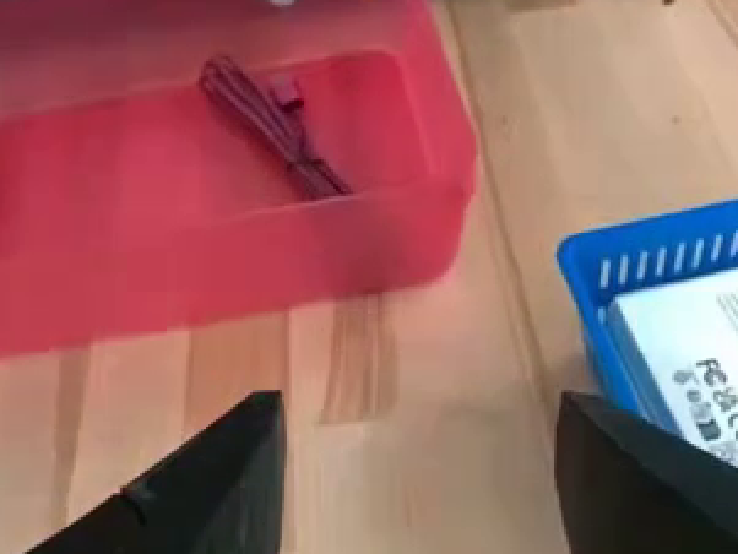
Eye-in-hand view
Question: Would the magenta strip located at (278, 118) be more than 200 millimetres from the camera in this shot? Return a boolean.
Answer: True

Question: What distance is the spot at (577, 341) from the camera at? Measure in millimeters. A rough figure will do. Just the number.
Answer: 320

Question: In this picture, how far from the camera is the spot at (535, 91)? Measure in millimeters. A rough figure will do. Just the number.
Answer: 412

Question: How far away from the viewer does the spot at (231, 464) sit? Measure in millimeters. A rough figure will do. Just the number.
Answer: 80

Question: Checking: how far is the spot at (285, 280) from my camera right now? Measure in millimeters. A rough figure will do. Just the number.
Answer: 324

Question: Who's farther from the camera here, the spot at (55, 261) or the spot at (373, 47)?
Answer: spot at (373, 47)

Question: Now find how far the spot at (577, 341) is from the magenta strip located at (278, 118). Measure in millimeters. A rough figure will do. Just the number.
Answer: 182

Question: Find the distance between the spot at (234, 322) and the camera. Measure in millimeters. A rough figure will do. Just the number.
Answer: 342

